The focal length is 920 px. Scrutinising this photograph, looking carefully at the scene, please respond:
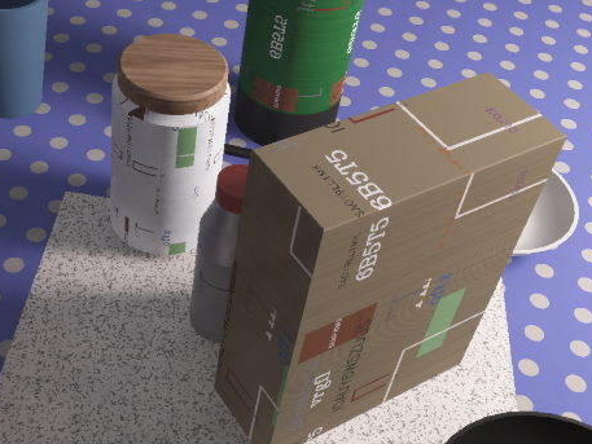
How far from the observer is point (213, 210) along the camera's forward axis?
0.559 m

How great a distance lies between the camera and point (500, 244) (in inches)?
21.43

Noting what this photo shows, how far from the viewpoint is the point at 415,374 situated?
607 mm

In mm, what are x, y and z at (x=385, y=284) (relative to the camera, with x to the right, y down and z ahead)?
(47, 33, 493)

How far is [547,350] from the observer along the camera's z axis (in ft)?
2.180

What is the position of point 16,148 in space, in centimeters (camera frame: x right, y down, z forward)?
(-22.4, -5.9, 72.8)

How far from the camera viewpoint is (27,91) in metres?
0.737

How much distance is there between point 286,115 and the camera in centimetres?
74.7

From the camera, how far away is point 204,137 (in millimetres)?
597

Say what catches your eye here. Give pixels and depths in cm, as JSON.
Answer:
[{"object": "cup", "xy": [5, 34], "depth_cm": 68.5}]

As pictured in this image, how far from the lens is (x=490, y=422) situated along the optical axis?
56.3cm
